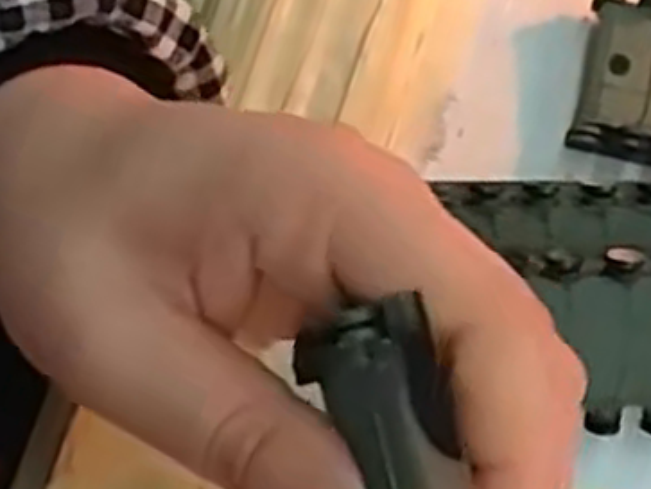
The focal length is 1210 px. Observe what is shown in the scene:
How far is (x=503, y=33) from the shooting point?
319mm

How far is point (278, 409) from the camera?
0.636ft

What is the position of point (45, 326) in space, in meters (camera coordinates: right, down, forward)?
(-0.048, 0.014, 0.207)

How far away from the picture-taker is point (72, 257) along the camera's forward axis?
0.203 meters

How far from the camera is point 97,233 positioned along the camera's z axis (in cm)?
20.3

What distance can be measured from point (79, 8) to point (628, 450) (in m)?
0.163

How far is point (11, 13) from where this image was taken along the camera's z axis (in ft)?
0.760

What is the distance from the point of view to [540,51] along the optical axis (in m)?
0.317

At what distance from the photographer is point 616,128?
0.304 metres

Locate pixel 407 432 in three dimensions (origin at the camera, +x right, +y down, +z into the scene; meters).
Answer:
(0.012, 0.027, 0.178)

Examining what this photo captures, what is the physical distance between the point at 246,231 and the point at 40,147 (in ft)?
0.155

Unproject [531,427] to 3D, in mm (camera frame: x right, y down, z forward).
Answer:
(29, 26, 177)

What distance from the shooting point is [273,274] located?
0.201 meters

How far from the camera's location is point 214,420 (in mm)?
195
